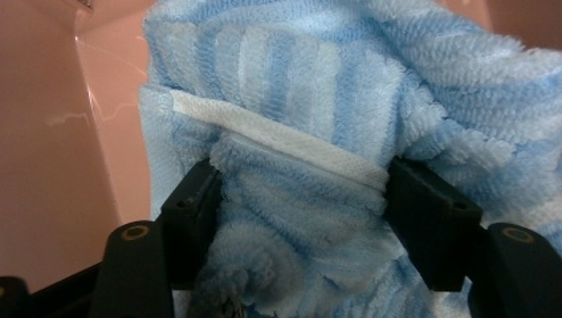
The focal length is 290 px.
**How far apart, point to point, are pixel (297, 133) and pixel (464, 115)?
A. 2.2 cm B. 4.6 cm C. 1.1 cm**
B

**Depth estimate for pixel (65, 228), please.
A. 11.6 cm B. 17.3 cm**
A

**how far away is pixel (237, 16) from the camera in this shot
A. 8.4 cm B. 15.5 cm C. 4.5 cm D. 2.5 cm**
A

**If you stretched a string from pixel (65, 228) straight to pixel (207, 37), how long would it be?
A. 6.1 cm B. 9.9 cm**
B

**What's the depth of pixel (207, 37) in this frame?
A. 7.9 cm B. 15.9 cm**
A

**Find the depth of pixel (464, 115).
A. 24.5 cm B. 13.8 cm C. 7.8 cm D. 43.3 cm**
C

